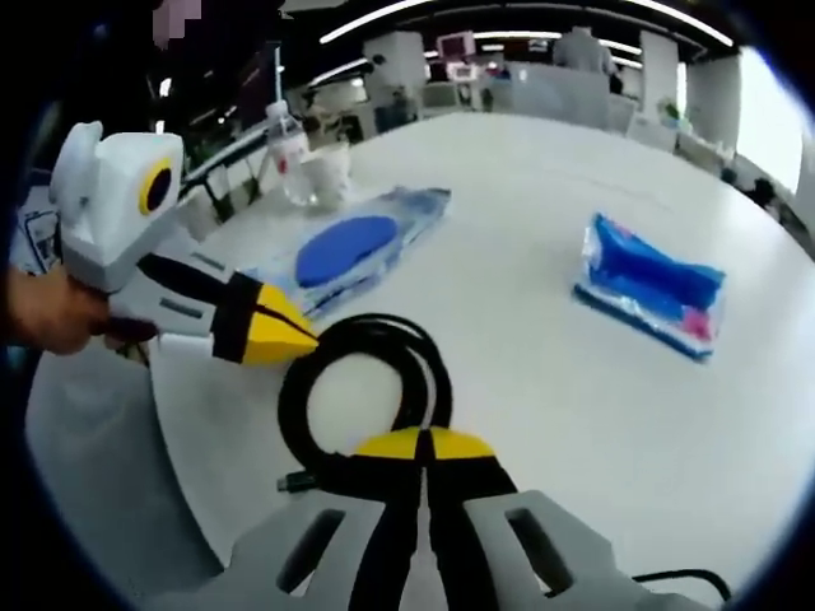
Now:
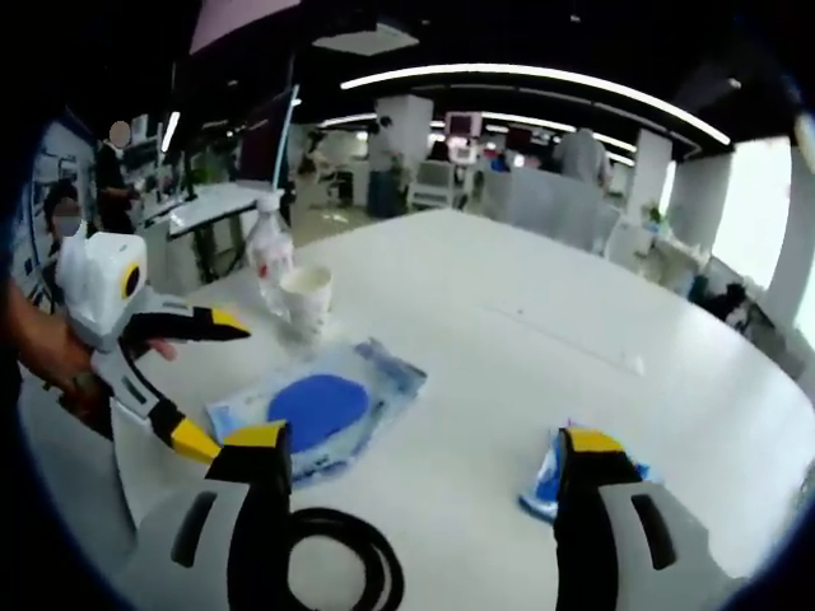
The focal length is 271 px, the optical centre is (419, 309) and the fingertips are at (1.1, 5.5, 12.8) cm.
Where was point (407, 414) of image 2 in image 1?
[435, 229]
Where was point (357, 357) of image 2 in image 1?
[381, 202]
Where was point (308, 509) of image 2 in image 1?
[338, 324]
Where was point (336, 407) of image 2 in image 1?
[364, 237]
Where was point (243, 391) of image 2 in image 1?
[272, 252]
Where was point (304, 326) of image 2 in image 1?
[329, 195]
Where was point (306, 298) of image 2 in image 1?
[325, 161]
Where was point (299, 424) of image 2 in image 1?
[328, 259]
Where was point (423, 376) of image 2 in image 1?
[447, 194]
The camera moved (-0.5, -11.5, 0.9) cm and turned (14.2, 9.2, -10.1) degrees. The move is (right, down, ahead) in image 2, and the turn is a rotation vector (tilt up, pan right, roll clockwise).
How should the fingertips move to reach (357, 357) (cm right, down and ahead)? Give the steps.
Same point in image 1: (381, 202)
Lens distortion: too large to triangulate
Estimated depth ≈ 30.4 cm
Right of the camera ≈ -7.2 cm
Down from the camera ≈ 5.5 cm
Offset = (right, down, depth) - fingertips = (-7.2, 5.5, 30.4) - (1.1, 5.5, 12.8) = (-8.3, 0.0, 17.6) cm
Is that point where the fingertips would close? no
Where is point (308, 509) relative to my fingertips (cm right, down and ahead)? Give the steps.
Same point in image 1: (338, 324)
Lens distortion: too large to triangulate
Estimated depth ≈ 15.6 cm
Right of the camera ≈ -8.7 cm
Down from the camera ≈ 15.8 cm
Offset = (right, down, depth) - fingertips = (-8.7, 15.8, 15.6) - (1.1, 5.5, 12.8) = (-9.8, 10.3, 2.8) cm
Is that point where the fingertips would close? no
